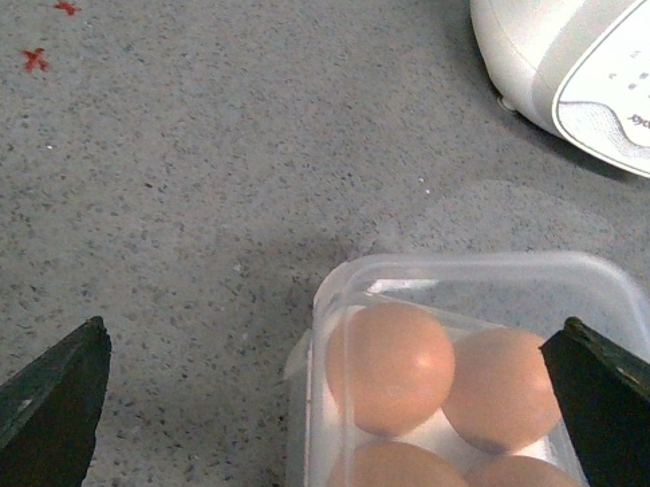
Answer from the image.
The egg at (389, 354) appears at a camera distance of 16.3cm.
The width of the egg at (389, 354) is 4.0cm.
